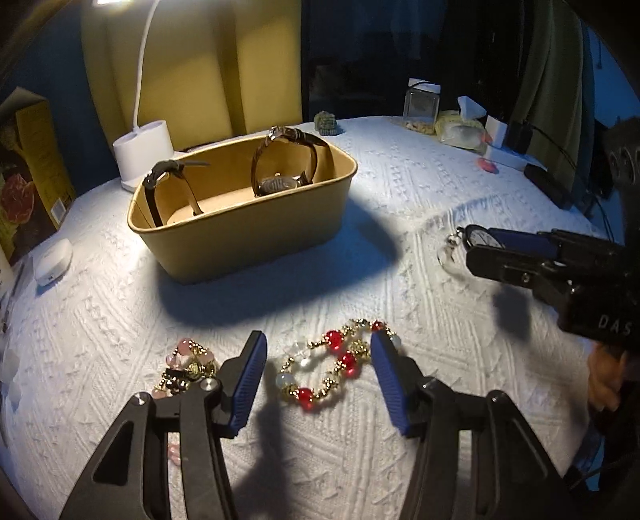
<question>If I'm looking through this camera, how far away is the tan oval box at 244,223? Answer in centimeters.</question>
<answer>approximately 13.5 cm</answer>
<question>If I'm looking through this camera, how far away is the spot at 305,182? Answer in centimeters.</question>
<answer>approximately 21.5 cm</answer>
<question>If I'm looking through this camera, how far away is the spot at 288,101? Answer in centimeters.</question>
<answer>approximately 35.4 cm</answer>
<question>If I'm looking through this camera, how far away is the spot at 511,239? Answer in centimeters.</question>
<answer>approximately 13.1 cm</answer>
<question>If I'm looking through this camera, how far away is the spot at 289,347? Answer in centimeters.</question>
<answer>approximately 13.1 cm</answer>
